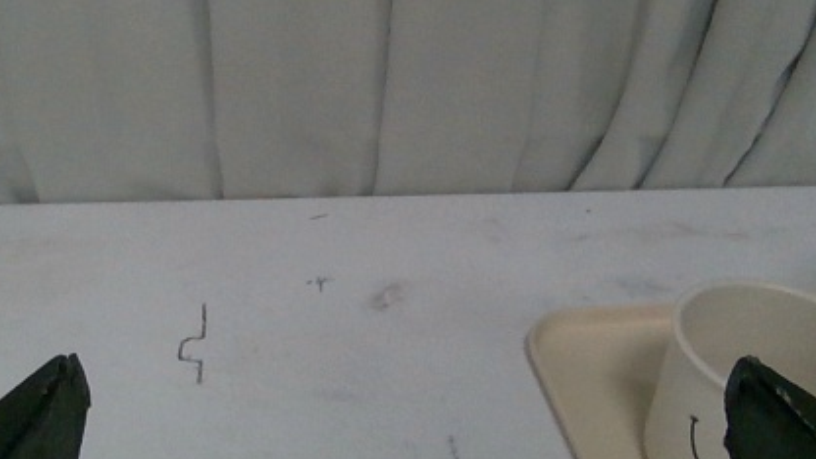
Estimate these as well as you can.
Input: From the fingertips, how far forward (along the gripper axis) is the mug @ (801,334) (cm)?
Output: about 21.6cm
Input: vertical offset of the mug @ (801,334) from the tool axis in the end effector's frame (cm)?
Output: down by 17.7cm
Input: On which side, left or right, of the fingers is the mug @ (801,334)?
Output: right
